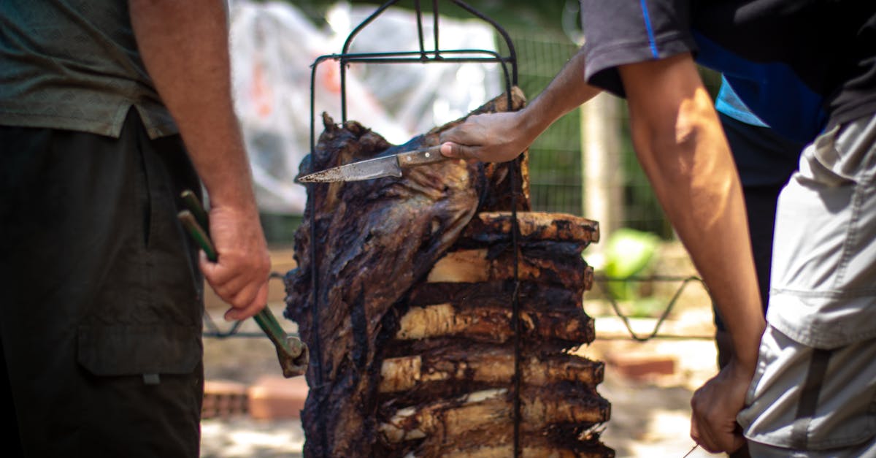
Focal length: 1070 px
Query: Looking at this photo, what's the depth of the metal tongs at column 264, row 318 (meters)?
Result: 1.40
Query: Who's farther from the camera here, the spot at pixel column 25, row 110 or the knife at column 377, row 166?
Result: knife at column 377, row 166
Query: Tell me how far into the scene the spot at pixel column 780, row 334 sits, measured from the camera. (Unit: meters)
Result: 1.25
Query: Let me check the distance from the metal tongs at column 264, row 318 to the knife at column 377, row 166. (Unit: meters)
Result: 0.40
